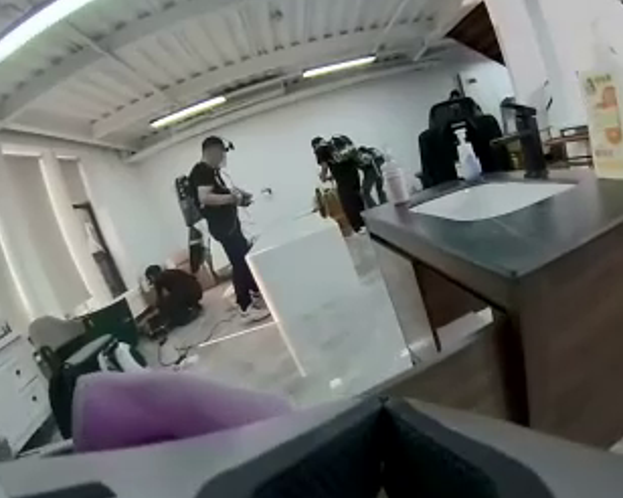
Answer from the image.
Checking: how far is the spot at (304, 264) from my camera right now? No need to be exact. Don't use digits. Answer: eight feet
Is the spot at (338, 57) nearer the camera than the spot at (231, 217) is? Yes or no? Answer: no
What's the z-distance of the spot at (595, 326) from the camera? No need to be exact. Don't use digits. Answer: one foot
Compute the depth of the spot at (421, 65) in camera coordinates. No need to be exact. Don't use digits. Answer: fifteen feet
